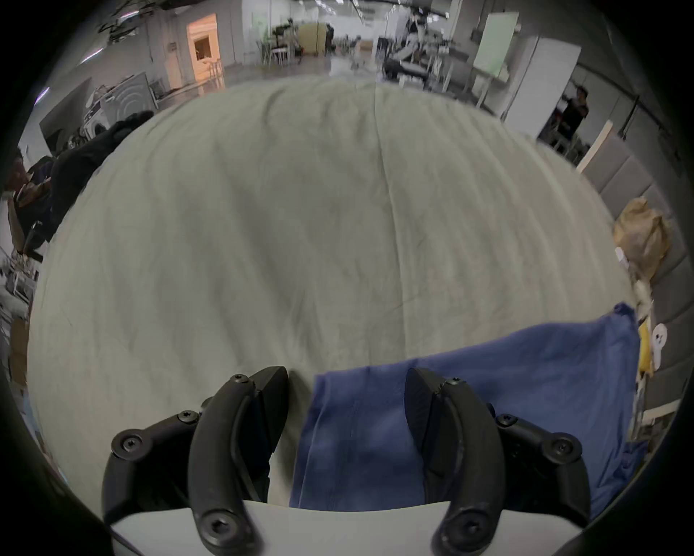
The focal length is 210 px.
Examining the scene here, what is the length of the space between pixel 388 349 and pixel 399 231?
0.285 feet

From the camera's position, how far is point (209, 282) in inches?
4.75

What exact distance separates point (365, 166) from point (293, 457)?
0.26 meters

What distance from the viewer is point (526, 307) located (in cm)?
13.0

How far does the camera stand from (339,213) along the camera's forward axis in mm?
154

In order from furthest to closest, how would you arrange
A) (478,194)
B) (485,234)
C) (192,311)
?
1. (478,194)
2. (485,234)
3. (192,311)

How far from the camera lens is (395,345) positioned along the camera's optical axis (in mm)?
113

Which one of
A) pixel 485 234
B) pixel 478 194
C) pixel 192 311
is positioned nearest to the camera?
pixel 192 311

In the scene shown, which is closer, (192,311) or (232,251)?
(192,311)

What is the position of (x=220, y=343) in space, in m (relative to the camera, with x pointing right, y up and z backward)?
(-0.075, -0.038, -0.104)

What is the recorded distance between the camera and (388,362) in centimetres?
10.9

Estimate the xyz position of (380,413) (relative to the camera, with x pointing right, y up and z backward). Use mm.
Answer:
(21, -88, -114)

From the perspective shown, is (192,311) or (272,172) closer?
(192,311)

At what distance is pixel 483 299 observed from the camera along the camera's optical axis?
0.13 m

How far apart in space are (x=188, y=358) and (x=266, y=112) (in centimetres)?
36.4

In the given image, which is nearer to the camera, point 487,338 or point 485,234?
point 487,338

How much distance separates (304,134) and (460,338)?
0.27 metres

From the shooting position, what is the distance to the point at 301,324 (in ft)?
0.38

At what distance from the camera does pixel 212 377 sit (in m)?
0.10

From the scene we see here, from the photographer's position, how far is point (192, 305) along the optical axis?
112 millimetres

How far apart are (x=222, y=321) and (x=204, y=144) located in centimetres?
26.8

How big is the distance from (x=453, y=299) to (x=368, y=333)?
2.53 inches

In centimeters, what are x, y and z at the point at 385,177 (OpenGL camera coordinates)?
(3.6, 9.7, -18.0)
